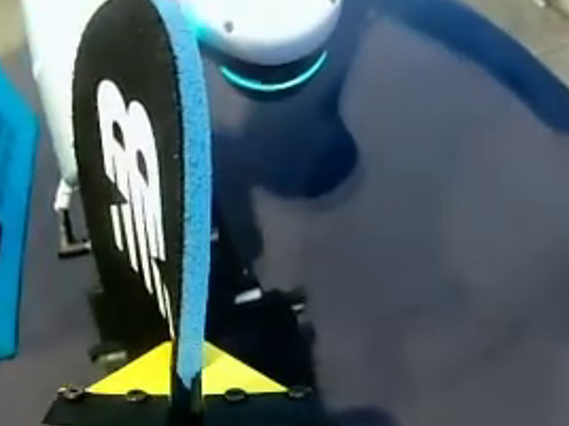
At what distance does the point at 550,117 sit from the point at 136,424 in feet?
1.569

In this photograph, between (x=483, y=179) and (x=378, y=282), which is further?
(x=483, y=179)

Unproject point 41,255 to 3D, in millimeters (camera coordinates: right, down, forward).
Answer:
(-256, 50, 427)

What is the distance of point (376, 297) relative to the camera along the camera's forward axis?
1.135ft

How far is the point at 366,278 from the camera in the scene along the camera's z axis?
0.357m

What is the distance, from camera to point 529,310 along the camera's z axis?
1.025 ft

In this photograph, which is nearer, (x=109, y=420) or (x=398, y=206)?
(x=109, y=420)

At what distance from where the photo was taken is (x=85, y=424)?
73mm

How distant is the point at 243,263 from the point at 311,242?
0.199 feet

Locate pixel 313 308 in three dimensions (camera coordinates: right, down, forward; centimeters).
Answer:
(2.4, 7.5, 35.1)

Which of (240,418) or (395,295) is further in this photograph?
(395,295)

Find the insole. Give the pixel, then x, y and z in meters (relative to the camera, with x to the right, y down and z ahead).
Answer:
(141, 187), at (-0.038, -0.007, 0.115)

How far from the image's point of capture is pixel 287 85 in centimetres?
33.9

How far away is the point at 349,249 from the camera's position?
0.375 meters

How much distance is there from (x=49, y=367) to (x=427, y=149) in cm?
40.7

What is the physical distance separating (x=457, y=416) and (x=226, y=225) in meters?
0.258

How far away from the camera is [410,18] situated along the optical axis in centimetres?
54.6

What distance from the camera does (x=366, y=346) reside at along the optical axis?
1.066 ft
